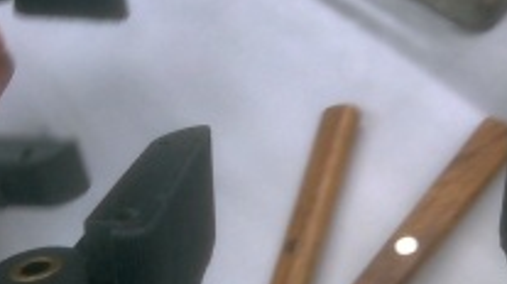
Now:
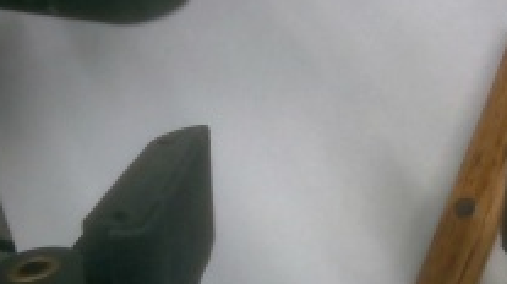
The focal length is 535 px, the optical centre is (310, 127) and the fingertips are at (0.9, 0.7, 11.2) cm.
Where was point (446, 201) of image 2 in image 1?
[282, 243]
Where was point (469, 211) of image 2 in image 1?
[293, 248]
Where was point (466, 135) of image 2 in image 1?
[294, 195]
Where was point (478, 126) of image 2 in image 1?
[301, 187]
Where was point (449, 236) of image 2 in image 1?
[283, 267]
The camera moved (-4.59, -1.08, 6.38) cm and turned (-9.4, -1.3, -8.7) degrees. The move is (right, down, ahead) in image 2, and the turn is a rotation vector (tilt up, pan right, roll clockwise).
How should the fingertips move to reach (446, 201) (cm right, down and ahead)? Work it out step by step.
Same point in image 1: (282, 243)
Lens distortion: small
Corrected for the turn = (282, 243) rotated by (9.4, 1.3, 8.7) degrees = (284, 149)
Shift in x = 284 - 446 = -162 px
Pixels from centre = 284 - 310 = -26 px
Depth = (focal length × move right - pixels from centre × move ahead) / shift = (535 × (-4.59) - (-26) × 6.38) / (-162) = (-2455.65 - (-165.88)) / (-162) = -2289.77 / (-162) = 14.1 cm
Right of the camera = (x - centre x) × depth / focal length = (446 - 310) × 14.1 / 535 = 3.6 cm
Down from the camera = (y - centre y) × depth / focal length = (201 - 127) × 14.1 / 535 = 2.0 cm
Offset = (right, down, depth) - fingertips = (3.6, 2.0, 14.1) - (0.9, 0.7, 11.2) = (2.7, 1.3, 2.9) cm
Between the fingers? no
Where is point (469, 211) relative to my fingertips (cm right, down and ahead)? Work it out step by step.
Same point in image 1: (293, 248)
Lens distortion: small
Corrected for the turn = (293, 248) rotated by (9.4, 1.3, 8.7) degrees = (294, 156)
Shift in x = 294 - 469 = -175 px
Pixels from centre = 294 - 310 = -16 px
Depth = (focal length × move right - pixels from centre × move ahead) / shift = (535 × (-4.59) - (-16) × 6.38) / (-175) = (-2455.65 - (-102.08)) / (-175) = -2353.57 / (-175) = 13.4 cm
Right of the camera = (x - centre x) × depth / focal length = (469 - 310) × 13.4 / 535 = 4.0 cm
Down from the camera = (y - centre y) × depth / focal length = (211 - 127) × 13.4 / 535 = 2.1 cm
Offset = (right, down, depth) - fingertips = (4.0, 2.1, 13.4) - (0.9, 0.7, 11.2) = (3.1, 1.4, 2.2) cm
Between the fingers? no
